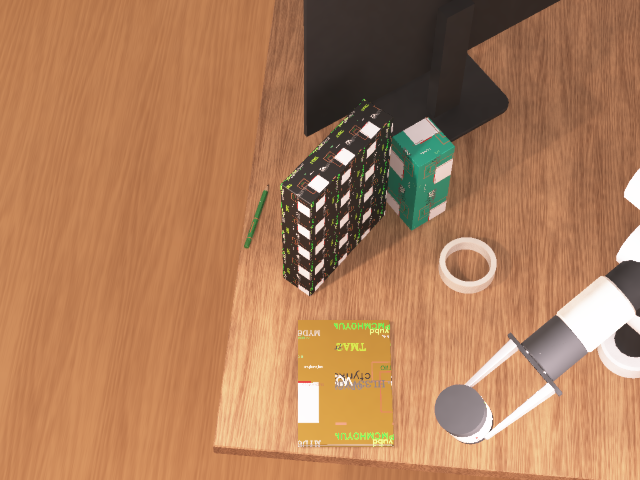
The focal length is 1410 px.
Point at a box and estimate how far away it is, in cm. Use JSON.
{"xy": [335, 196], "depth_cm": 213.6}
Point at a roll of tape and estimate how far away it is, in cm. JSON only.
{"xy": [473, 246], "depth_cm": 234.4}
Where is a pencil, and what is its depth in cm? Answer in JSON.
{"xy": [256, 218], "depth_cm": 237.4}
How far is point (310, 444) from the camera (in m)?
2.16
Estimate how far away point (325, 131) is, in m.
2.48
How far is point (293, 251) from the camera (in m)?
2.22
